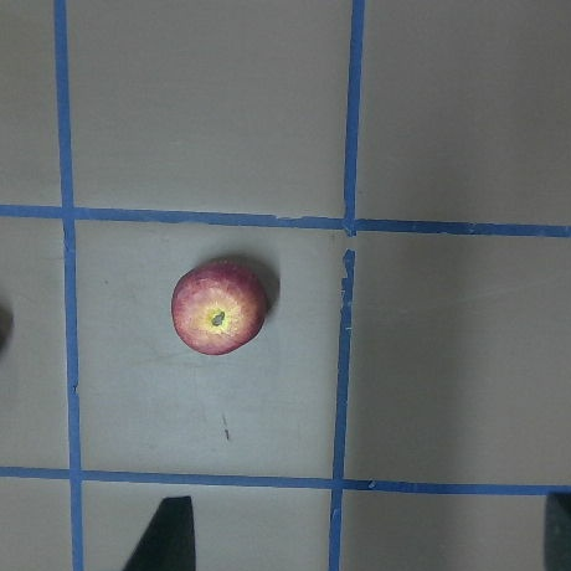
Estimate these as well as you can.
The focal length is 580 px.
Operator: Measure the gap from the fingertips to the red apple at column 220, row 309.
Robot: My estimate: 298 millimetres.
